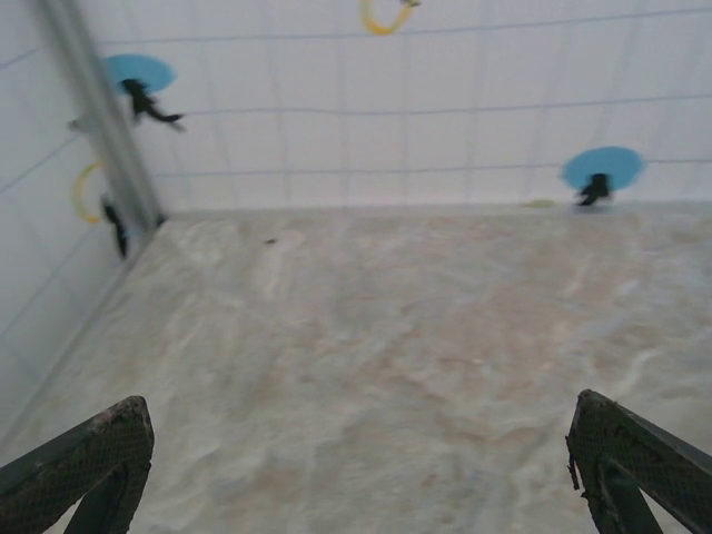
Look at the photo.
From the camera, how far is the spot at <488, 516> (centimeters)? Roughly 26.6 cm.
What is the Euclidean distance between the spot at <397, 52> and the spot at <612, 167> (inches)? Approximately 11.3 in.
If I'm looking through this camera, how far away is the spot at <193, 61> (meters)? Roughly 0.462 m from the viewpoint.
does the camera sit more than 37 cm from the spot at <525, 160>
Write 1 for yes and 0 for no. 1
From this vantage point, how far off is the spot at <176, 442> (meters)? Roughly 0.317 m from the viewpoint.
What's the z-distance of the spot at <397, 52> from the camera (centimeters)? Approximately 44.5 cm.
